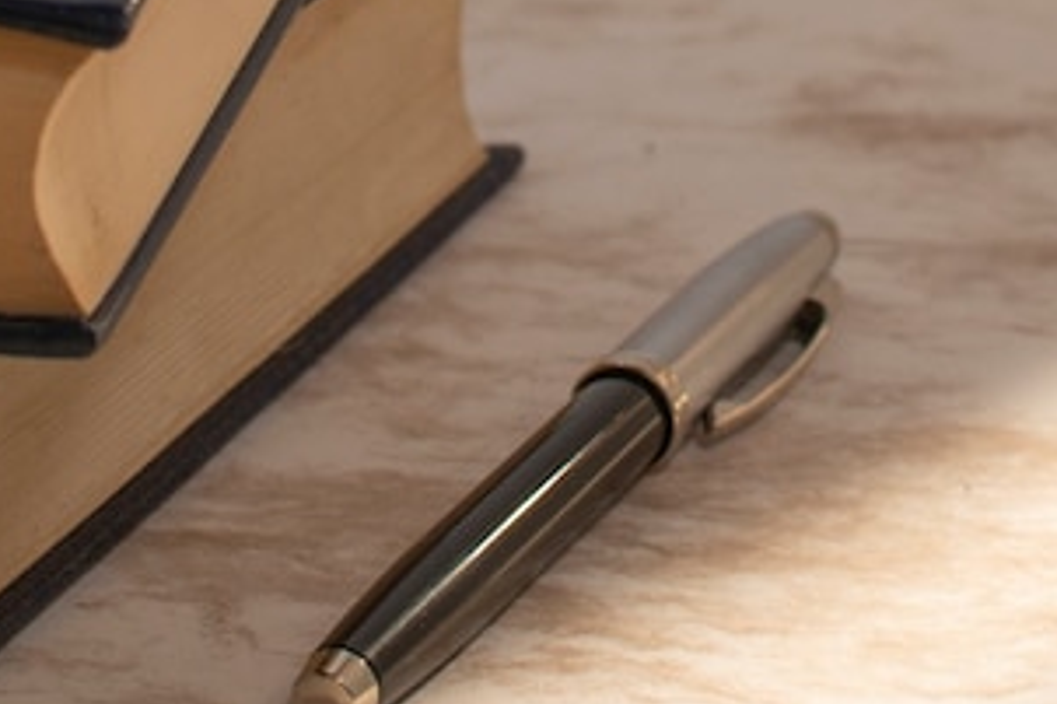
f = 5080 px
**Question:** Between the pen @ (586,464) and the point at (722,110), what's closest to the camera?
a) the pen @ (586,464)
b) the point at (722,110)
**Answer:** a) the pen @ (586,464)

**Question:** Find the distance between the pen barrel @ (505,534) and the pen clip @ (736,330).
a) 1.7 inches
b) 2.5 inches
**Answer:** b) 2.5 inches

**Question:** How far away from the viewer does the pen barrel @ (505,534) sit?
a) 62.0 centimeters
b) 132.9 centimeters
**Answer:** a) 62.0 centimeters

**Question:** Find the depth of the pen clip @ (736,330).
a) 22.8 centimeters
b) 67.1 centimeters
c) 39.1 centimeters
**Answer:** b) 67.1 centimeters

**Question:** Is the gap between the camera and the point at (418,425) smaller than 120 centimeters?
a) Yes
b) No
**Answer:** a) Yes

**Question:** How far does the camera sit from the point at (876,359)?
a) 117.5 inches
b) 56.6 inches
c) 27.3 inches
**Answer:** c) 27.3 inches

